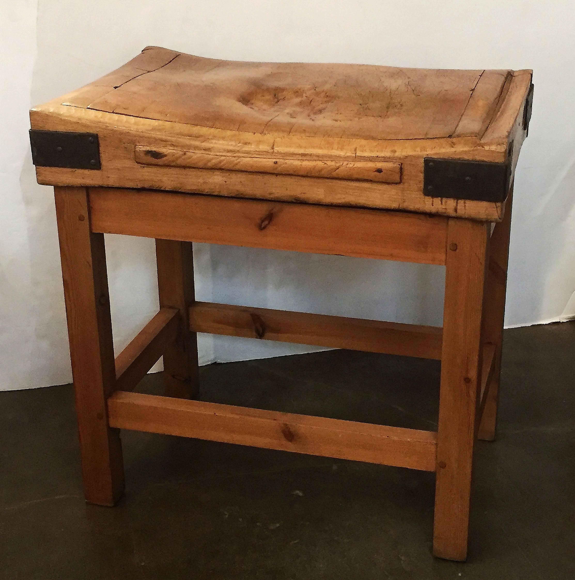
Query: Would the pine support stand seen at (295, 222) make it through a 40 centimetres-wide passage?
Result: no
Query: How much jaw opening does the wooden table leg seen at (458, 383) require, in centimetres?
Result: roughly 6.2 centimetres
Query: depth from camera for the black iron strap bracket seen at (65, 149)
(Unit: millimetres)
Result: About 2065 millimetres.
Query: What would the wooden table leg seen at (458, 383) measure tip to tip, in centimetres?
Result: It's 56.5 centimetres long.
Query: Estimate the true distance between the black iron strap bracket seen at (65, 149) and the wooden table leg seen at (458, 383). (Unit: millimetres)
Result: My estimate is 768 millimetres.
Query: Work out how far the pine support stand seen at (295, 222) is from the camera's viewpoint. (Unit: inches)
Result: 79.8 inches from the camera.
